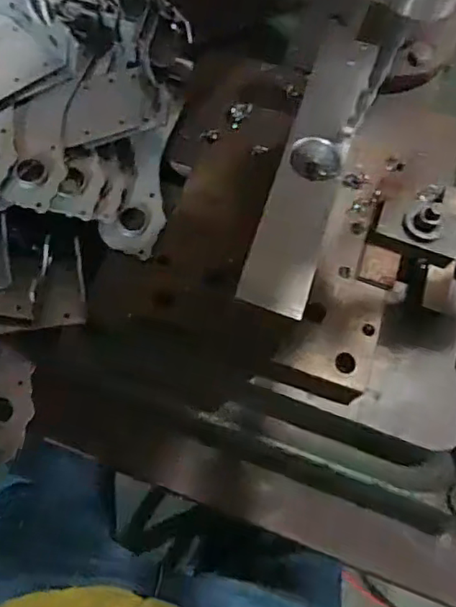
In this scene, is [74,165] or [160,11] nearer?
[74,165]

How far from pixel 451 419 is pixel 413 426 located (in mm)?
28

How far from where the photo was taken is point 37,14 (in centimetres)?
43.9

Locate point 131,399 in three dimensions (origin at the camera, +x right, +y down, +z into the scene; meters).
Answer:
(-0.081, 0.081, 0.479)

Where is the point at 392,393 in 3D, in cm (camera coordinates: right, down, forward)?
(12.1, 6.6, 44.6)

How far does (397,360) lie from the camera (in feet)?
1.491

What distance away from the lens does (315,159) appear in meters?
0.374

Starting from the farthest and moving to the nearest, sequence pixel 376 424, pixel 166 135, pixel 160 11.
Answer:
pixel 160 11 > pixel 166 135 > pixel 376 424

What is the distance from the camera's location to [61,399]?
48.7cm

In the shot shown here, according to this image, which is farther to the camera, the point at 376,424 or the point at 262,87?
the point at 262,87

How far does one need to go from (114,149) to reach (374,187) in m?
0.216

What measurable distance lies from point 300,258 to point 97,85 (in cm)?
25.0

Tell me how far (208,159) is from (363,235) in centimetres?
13.9

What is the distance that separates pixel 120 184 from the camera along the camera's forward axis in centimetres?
46.4

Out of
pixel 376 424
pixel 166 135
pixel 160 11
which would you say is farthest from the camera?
pixel 160 11

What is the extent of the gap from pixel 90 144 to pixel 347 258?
223 millimetres

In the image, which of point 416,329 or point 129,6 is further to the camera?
point 129,6

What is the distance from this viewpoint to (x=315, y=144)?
372 mm

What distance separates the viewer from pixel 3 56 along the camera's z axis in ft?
1.413

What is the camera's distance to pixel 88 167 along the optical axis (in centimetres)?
44.7

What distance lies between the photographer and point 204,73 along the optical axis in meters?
0.520

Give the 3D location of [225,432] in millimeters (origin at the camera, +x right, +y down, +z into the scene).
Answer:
(-3, 101, 457)

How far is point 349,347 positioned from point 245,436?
10.7 centimetres
